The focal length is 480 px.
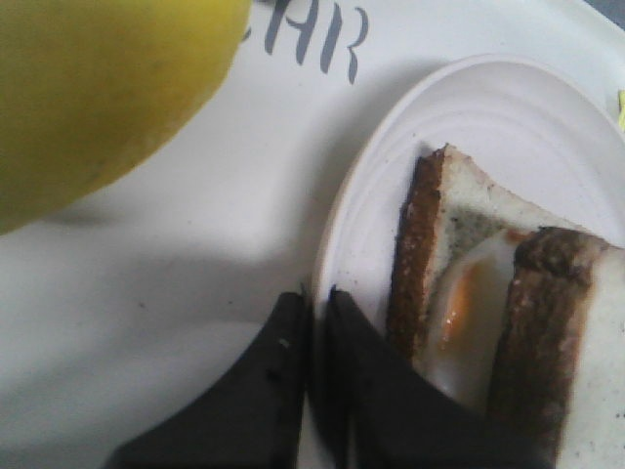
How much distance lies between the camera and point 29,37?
0.064 m

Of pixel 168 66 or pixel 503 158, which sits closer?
pixel 168 66

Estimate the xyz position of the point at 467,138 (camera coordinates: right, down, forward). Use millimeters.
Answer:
(60, -29, 186)

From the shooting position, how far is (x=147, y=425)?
0.116 metres

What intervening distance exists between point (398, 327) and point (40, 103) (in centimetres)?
11.6

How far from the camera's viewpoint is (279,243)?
147 mm

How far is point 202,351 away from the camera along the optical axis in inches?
5.00

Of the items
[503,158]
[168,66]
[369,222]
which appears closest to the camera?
[168,66]

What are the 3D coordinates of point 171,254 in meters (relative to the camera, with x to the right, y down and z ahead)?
(-0.037, 0.011, 0.126)

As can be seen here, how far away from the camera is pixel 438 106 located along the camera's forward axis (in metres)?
0.174

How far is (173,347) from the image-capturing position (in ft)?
0.403

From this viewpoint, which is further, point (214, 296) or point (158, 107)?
point (214, 296)

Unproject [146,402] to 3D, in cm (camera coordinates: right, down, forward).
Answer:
(-4.0, 4.6, 11.7)

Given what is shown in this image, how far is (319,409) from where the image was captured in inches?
4.54

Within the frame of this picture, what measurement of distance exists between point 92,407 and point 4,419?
17 millimetres

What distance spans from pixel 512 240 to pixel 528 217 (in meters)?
0.042

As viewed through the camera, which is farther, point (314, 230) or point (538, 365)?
point (314, 230)

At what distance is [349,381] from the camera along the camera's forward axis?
84mm

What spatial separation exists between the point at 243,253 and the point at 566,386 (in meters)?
0.089

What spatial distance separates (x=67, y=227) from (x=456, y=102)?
5.36 inches

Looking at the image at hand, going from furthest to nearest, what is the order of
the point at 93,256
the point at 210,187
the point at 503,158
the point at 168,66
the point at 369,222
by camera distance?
the point at 503,158
the point at 369,222
the point at 210,187
the point at 93,256
the point at 168,66

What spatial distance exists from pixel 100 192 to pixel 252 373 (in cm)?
6.4

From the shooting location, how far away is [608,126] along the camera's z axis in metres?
0.203
